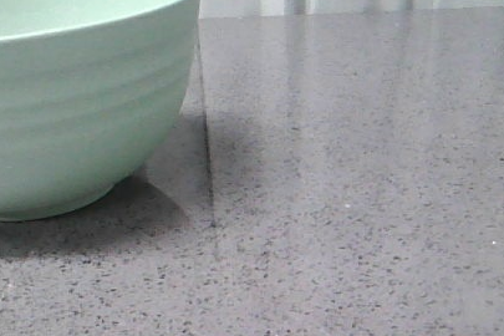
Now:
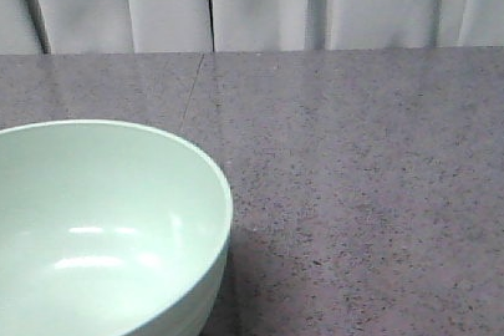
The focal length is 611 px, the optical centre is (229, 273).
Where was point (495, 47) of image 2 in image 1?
[470, 7]
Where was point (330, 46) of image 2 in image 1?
[310, 12]
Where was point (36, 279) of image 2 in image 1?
hidden
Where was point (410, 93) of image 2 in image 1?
[388, 34]
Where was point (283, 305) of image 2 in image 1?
[259, 154]
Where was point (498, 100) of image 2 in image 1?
[475, 34]
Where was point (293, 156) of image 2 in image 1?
[272, 70]
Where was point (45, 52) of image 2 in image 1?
hidden
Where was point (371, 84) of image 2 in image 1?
[350, 30]
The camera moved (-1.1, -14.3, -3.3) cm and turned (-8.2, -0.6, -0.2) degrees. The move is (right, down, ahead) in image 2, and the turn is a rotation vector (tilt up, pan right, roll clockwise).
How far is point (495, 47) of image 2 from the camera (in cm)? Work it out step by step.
Same point in image 1: (470, 7)
Lens distortion: small
With the camera's turn undone = (470, 7) rotated by (8.2, 0.6, 0.2) degrees = (498, -105)
Shift in y = -105 - 47 = -152 px
Pixels from centre = -105 - 273 = -378 px
Depth = (focal length * move down - pixels from centre * move ahead) / shift = (611 * (-14.3) - (-378) * (-3.3)) / (-152) = (-8737.3 - 1247.4) / (-152) = -9984.7 / (-152) = 65.7 cm
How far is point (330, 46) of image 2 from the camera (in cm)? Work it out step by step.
Same point in image 1: (310, 12)
Lens distortion: small
With the camera's turn undone = (310, 12) rotated by (8.2, 0.6, 0.2) degrees = (324, -99)
Shift in y = -99 - 46 = -145 px
Pixels from centre = -99 - 273 = -372 px
Depth = (focal length * move down - pixels from centre * move ahead) / shift = (611 * (-14.3) - (-372) * (-3.3)) / (-145) = (-8737.3 - 1227.6) / (-145) = -9964.9 / (-145) = 68.7 cm
